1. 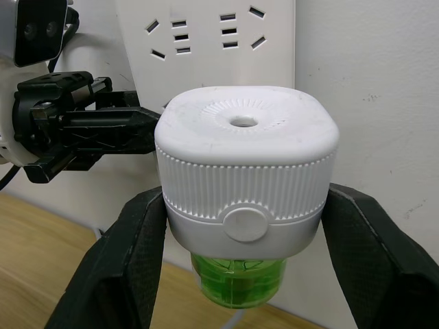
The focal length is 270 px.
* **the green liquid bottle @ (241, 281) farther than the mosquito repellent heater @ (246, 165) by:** 28mm
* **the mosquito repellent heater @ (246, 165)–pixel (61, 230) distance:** 419mm
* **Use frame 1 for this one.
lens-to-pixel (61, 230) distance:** 398mm
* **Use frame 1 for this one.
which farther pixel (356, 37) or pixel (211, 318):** pixel (211, 318)
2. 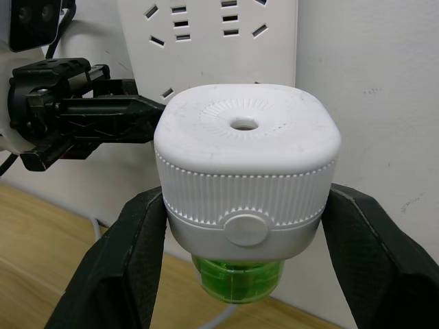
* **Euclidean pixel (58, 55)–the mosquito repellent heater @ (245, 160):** 280mm
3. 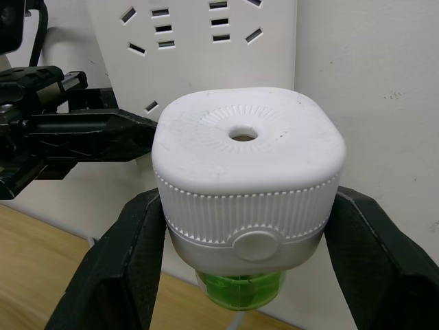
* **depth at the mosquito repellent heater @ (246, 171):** 68mm
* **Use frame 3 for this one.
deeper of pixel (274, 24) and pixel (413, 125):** pixel (413, 125)
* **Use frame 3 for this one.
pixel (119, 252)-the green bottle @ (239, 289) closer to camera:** pixel (119, 252)
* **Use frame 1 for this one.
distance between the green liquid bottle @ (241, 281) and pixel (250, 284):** 5mm
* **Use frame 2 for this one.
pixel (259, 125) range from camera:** 85mm
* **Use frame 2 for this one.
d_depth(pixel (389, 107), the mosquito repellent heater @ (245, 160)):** 94mm
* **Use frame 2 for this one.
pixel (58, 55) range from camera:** 265mm
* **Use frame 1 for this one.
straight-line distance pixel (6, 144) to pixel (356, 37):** 215mm
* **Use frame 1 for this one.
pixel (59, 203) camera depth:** 422mm
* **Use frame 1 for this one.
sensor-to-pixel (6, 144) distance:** 156mm
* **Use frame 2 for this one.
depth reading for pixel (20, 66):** 155mm
